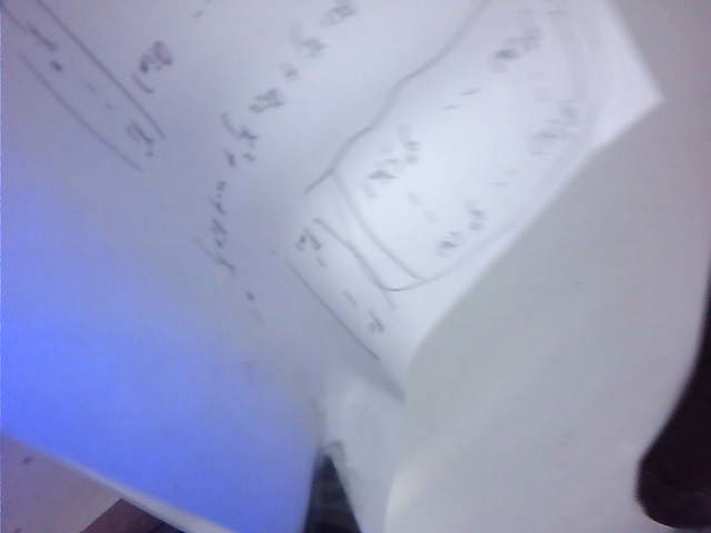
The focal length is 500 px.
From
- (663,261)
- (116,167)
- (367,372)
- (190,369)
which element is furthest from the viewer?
(663,261)

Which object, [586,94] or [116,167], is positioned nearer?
[116,167]

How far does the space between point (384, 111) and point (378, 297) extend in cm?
5.8

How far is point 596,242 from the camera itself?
0.197m

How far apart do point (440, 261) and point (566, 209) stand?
0.054 m

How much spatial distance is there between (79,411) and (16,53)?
0.087 meters

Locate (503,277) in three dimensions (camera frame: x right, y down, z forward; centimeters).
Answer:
(5.1, 0.4, 18.3)

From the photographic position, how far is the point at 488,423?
20.9 centimetres

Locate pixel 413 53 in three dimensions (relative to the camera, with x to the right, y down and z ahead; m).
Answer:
(0.014, -0.057, 0.138)

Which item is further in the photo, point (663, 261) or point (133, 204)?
point (663, 261)

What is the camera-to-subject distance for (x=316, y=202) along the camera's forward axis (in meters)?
0.142

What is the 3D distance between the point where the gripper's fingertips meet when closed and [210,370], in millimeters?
62

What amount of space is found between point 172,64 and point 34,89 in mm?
28

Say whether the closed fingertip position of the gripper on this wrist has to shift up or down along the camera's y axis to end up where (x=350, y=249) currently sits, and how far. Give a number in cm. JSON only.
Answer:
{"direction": "up", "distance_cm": 4.2}

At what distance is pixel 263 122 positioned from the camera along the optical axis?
0.420 feet

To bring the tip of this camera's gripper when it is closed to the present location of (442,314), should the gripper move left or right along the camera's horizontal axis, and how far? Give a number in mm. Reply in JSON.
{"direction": "right", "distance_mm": 37}

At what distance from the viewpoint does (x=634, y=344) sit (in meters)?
0.233

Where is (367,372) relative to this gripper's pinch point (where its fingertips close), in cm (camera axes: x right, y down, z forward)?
(1.1, 0.0, 7.7)

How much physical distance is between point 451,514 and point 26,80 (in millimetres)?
217

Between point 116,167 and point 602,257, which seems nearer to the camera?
point 116,167

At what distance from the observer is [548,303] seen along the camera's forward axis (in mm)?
198

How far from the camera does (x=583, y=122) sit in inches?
6.77

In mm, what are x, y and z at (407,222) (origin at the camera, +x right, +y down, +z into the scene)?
(14, -13, 156)

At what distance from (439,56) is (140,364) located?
117 mm

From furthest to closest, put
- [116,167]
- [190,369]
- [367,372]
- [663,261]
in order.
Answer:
[663,261] → [367,372] → [190,369] → [116,167]

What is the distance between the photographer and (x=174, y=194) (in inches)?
4.93

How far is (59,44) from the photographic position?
0.105 metres
